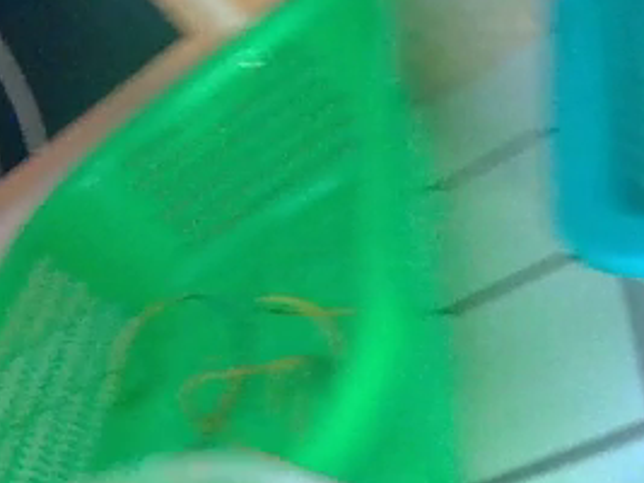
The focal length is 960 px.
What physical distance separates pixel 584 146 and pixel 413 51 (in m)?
0.34

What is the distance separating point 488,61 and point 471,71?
1.1 cm

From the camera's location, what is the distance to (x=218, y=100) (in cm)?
54.1

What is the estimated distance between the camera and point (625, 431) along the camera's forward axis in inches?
11.52

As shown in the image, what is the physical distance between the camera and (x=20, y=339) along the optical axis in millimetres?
487

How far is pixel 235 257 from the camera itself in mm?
564

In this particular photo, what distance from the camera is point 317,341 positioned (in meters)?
0.44

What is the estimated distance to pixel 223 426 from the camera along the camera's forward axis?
0.44 metres

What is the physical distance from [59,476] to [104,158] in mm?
200

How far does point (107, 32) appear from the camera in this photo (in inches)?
22.11

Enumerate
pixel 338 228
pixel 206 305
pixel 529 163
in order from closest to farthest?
pixel 529 163 → pixel 338 228 → pixel 206 305

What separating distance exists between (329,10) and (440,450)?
274 mm

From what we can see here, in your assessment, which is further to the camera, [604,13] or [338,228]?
[338,228]

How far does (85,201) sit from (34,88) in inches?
3.23

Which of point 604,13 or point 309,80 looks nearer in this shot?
point 604,13

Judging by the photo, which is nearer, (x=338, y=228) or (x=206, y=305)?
(x=338, y=228)

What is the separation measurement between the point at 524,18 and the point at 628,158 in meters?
0.33

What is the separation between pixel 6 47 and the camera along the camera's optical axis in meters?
0.57

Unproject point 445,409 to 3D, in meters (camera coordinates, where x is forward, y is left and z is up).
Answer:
(0.330, -0.043, -0.059)

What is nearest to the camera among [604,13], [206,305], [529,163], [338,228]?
[604,13]

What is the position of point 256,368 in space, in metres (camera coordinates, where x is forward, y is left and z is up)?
(0.452, 0.031, -0.061)

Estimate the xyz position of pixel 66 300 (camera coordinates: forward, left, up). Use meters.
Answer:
(0.529, 0.144, -0.033)

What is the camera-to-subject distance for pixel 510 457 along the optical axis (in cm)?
31.4
